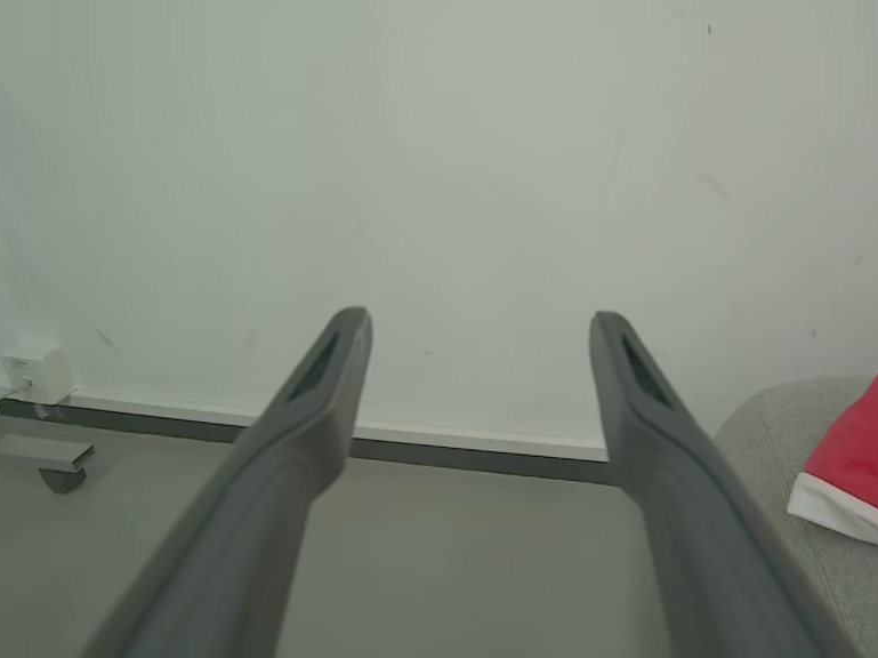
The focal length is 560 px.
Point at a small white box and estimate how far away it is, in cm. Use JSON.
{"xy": [39, 374], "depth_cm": 89.8}
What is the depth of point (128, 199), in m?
0.783
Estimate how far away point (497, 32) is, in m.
0.598
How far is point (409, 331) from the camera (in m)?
0.774
